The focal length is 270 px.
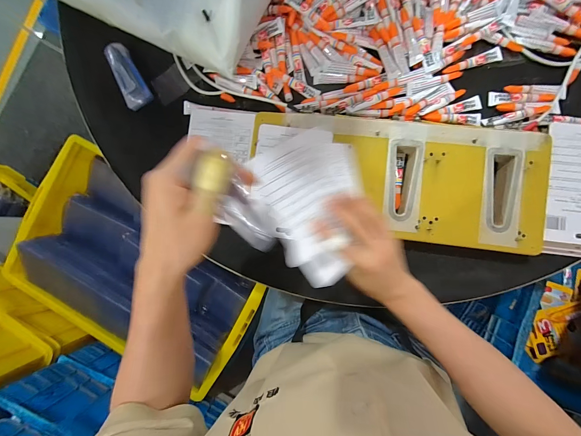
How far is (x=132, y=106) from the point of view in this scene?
468 mm

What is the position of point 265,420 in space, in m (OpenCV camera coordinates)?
(-0.019, 0.153, 0.204)

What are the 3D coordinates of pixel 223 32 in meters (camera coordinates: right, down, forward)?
(-0.092, -0.256, 0.371)

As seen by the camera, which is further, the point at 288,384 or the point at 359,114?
the point at 359,114

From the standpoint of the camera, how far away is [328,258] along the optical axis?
306 mm

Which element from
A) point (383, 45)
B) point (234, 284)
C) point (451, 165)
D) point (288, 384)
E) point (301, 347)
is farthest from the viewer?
point (234, 284)

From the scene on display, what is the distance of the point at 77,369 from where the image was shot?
0.54m

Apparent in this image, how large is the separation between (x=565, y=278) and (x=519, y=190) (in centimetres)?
50.6

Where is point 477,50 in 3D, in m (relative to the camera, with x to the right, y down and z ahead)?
(0.289, -0.259, 0.416)

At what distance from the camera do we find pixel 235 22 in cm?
36.5

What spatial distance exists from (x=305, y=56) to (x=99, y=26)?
0.40m

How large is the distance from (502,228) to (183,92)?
532 mm

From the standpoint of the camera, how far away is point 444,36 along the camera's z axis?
0.41 metres

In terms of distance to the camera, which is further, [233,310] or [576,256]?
[233,310]

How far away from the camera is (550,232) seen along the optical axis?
369 millimetres

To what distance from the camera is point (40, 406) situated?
0.45 meters

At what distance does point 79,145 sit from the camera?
638mm

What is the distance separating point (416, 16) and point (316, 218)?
0.36m

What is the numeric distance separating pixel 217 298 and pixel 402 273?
1.492ft

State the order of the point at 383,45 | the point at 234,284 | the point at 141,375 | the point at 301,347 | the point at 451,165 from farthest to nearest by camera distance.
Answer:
the point at 234,284 > the point at 383,45 > the point at 451,165 > the point at 301,347 > the point at 141,375

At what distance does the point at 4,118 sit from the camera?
4.616 feet

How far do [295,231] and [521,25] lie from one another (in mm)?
467
